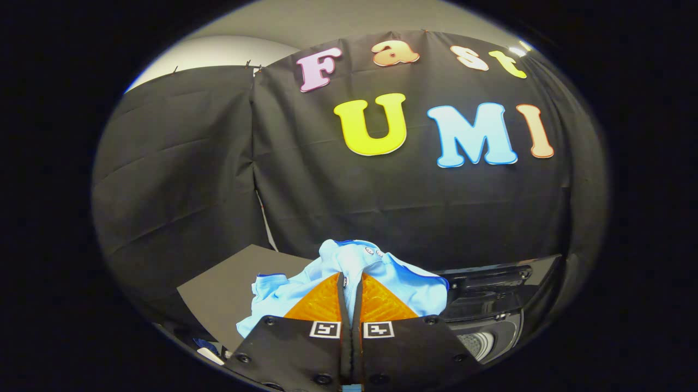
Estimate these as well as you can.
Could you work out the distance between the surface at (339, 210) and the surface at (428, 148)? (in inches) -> 20
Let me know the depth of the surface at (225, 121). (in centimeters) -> 65
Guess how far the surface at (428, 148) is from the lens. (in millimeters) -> 650
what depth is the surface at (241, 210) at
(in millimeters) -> 755
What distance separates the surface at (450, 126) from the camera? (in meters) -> 0.58
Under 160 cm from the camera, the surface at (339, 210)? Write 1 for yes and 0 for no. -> 1
